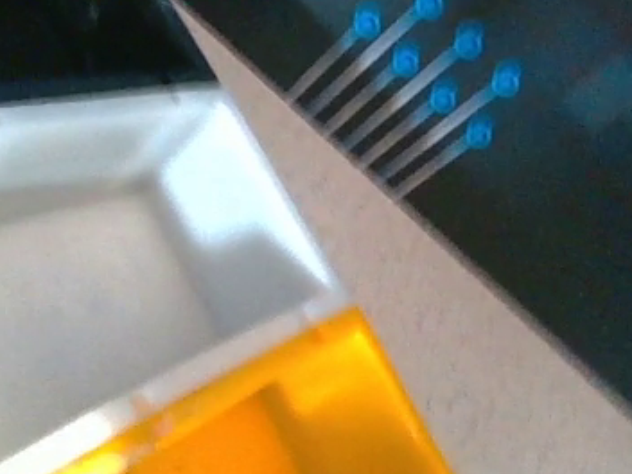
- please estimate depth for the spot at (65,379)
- 295 mm.
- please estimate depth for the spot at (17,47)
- 364 mm.
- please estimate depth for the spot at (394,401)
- 307 mm.
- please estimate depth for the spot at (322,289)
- 315 mm.
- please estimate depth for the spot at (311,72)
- 501 mm.
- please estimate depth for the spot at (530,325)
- 587 mm.
